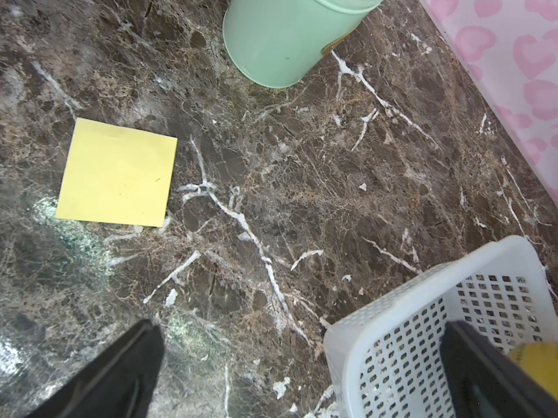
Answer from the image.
> sideways + vertical offset from gripper axis to the mint-green cup at (298,5)
Use centimeters. Round it. Say it as you would aloud.
left: zero centimetres / up: nine centimetres
> From the wrist camera, does the white basket at (490,288) show up left or right of the gripper?
right
> Tell me whether the yellow sticky note at (117,175) is left or right of the end effector.
left
> tcp to the mint-green cup at (298,5) along the approach axis, how far
Use centimeters. Round it. Say it as you would aloud.
eighteen centimetres
> Along the approach direction, how far is the white basket at (490,288) past the fingertips (centimeters)? Round it. Say it as you would aloud.
nineteen centimetres
